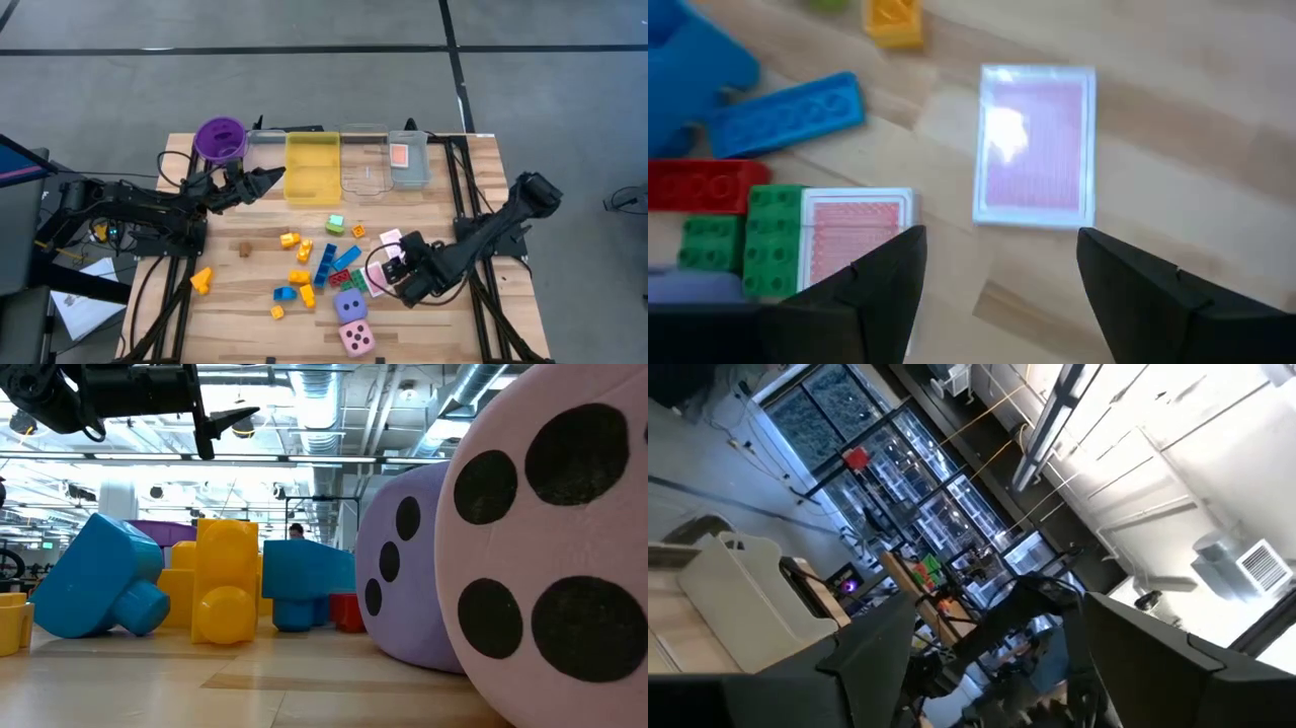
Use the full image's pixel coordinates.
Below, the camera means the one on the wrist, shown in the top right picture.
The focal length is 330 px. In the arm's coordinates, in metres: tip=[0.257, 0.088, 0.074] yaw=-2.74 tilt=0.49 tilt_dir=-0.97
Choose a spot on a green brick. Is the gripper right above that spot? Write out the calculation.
Green brick: at (751, 240)
Spot straight below the gripper: (1005, 232)
Offset right in the image ≈ -0.144 m
Offset up in the image ≈ -0.006 m
Image right, in the arm's axes = (cos(yaw), sin(yaw)) = (cos(-2.74), sin(-2.74)) = (-0.920, -0.391)
Image up, in the arm's axes = (-sin(yaw), cos(yaw)) = (0.391, -0.920)
Move = offset right * image right + offset up * image up = -0.144 * (-0.920, -0.391) + (-0.006) * (0.391, -0.920) = (0.130, 0.062) m
Goal = tip + move = (0.257, 0.088) + (0.130, 0.062) = (0.387, 0.150) m
Length of the move = sqrt(0.130^2 + 0.062^2) = 0.144 m
Lined up (within 0.02 m)? 0.144 >= 0.02, so no
